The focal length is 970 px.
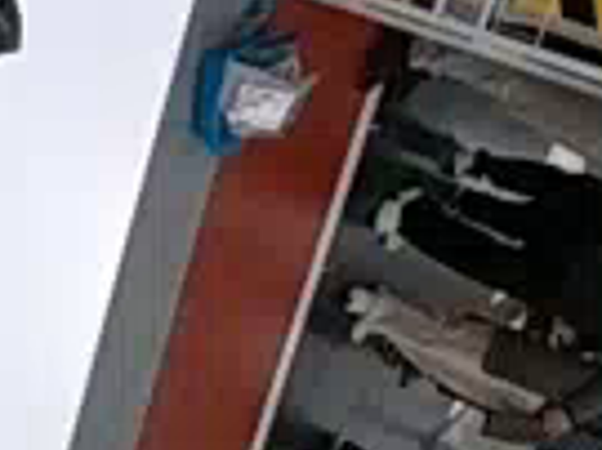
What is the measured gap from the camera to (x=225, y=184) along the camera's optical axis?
257.7cm

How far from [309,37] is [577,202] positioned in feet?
4.241

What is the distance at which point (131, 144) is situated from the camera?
1.734 feet

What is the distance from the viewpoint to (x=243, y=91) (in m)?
2.163

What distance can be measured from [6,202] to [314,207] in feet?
8.906

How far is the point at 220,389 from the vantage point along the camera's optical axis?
9.947 ft

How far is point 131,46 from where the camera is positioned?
49.8cm

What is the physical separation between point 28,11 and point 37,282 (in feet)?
0.466

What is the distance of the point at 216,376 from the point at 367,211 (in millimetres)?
943

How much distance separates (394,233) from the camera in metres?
3.926

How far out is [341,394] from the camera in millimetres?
4191

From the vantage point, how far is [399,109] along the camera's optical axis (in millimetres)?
3489

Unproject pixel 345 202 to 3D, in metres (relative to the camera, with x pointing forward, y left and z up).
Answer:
(3.374, -0.163, 0.073)

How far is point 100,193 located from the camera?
1.711 ft

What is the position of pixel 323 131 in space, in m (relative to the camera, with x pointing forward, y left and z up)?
(2.992, -0.076, 0.282)

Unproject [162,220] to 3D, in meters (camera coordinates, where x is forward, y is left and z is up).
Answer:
(2.321, 0.317, 0.007)
